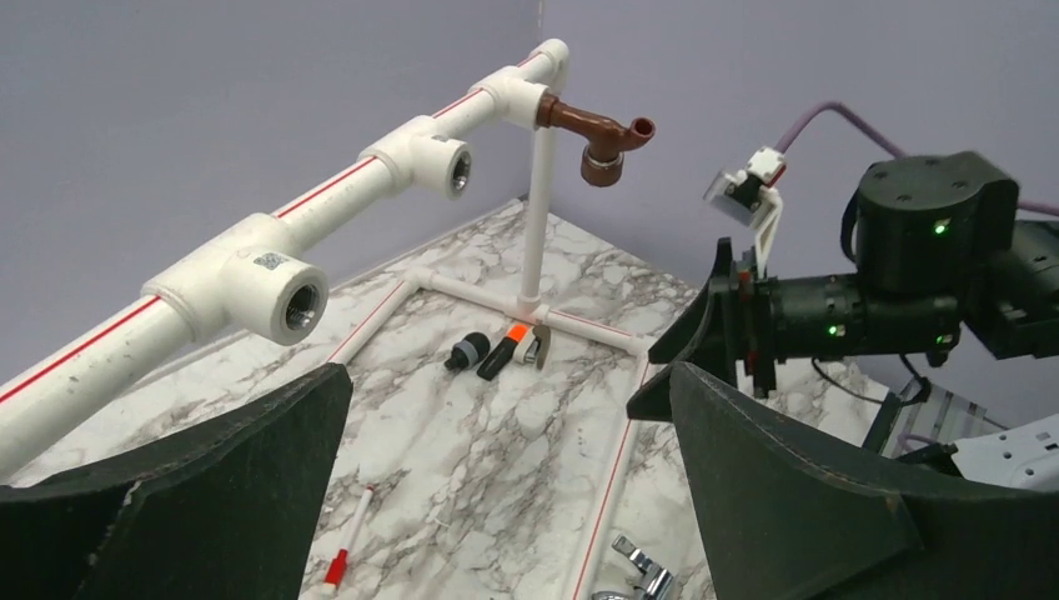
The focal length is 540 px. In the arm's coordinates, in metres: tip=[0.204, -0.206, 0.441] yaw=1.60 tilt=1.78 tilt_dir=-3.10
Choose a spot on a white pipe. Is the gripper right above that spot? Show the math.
White pipe: at (49, 400)
Spot straight below the gripper: below the image
Gap right in the image: about -0.154 m
Gap up in the image: about 0.020 m
Image right, in the arm's axes = (cos(yaw), sin(yaw)) = (cos(1.60), sin(1.60)) = (-0.029, 1.000)
Image up, in the arm's axes = (-sin(yaw), cos(yaw)) = (-1.000, -0.029)
Move = gap right * image right + gap up * image up = -0.154 * (-0.029, 1.000) + 0.020 * (-1.000, -0.029) = (-0.016, -0.155) m
New position = tip + move = (0.204, -0.206) + (-0.016, -0.155) = (0.188, -0.361) m
Distance to move = sqrt((-0.016)^2 + (-0.155)^2) = 0.156 m
Lined up (within 0.02 m)? 0.156 >= 0.02, so no
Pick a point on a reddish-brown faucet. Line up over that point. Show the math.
Reddish-brown faucet: at (612, 138)
Spot straight below the gripper: below the image
Gap right in the image: about 0.080 m
Gap up in the image: about 0.325 m
Image right, in the arm's axes = (cos(yaw), sin(yaw)) = (cos(1.60), sin(1.60)) = (-0.029, 1.000)
Image up, in the arm's axes = (-sin(yaw), cos(yaw)) = (-1.000, -0.029)
Move = gap right * image right + gap up * image up = 0.080 * (-0.029, 1.000) + 0.325 * (-1.000, -0.029) = (-0.327, 0.071) m
New position = tip + move = (0.204, -0.206) + (-0.327, 0.071) = (-0.123, -0.135) m
Distance to move = sqrt((-0.327)^2 + 0.071^2) = 0.335 m
Lined up before moving (within 0.02 m)? 0.335 >= 0.02, so no
